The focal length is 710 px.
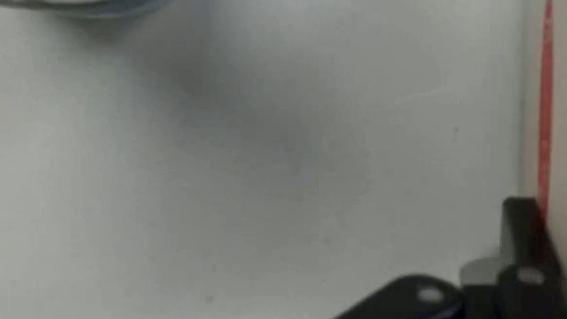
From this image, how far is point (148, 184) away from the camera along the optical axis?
0.631 ft

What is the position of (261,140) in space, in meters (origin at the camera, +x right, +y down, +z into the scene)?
(-0.005, -0.005, 0.189)

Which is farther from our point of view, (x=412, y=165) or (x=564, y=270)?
(x=412, y=165)

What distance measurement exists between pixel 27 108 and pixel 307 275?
0.08 meters

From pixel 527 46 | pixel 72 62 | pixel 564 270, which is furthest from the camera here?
pixel 72 62

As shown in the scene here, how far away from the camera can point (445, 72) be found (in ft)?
0.60

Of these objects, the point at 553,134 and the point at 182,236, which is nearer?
the point at 553,134

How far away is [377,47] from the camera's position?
7.26 inches

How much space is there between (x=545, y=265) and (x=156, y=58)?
113 mm

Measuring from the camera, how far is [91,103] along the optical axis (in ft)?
0.63

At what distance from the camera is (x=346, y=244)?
0.19 meters

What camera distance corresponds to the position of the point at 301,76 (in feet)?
0.61

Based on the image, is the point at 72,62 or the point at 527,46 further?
the point at 72,62

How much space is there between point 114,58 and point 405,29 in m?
0.07

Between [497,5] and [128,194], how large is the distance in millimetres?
107

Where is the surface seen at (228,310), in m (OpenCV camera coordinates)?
(-0.014, 0.039, 0.191)

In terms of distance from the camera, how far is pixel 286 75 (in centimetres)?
18.7

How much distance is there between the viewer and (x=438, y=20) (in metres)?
0.18

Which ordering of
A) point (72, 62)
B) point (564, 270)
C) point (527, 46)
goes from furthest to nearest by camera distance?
point (72, 62) → point (527, 46) → point (564, 270)

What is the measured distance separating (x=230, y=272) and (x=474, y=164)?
2.74 inches

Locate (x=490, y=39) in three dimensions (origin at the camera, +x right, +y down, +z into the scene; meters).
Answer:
(0.054, -0.032, 0.181)

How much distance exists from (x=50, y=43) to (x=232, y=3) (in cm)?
4.7

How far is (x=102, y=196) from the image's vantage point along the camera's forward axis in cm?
19.4
